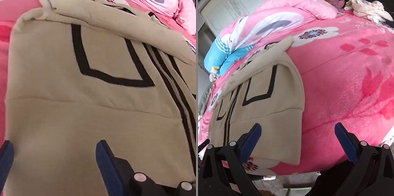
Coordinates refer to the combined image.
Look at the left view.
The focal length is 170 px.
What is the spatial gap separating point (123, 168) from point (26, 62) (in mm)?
139

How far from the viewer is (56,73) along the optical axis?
17.4cm

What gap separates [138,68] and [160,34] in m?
0.20

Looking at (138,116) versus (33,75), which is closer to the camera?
(33,75)

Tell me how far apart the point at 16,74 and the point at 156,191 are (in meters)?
0.15

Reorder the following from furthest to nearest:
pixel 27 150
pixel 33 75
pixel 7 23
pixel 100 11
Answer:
1. pixel 100 11
2. pixel 7 23
3. pixel 33 75
4. pixel 27 150

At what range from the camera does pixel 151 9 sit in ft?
2.38

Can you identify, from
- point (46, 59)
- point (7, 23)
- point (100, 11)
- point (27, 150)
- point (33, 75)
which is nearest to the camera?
point (27, 150)

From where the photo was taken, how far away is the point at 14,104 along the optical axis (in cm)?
12.8

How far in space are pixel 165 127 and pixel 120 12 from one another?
30.8 centimetres

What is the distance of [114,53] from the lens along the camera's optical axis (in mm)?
261

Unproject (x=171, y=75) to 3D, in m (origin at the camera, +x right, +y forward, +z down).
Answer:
(0.142, 0.298, -0.042)

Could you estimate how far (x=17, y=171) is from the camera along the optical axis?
104mm

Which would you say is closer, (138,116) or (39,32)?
(138,116)

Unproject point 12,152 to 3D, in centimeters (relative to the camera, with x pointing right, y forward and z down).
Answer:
(-5.7, 10.1, 3.8)

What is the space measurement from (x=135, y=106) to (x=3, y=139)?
0.14m

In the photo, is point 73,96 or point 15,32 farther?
point 15,32

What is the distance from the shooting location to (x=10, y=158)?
9.4 cm

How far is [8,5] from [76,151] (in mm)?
297

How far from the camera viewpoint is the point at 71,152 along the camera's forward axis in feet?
0.43

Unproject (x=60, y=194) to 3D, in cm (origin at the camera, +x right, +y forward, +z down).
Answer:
(-2.5, 11.1, 7.3)

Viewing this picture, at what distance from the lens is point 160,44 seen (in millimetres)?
350

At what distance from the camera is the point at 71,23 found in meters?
0.27
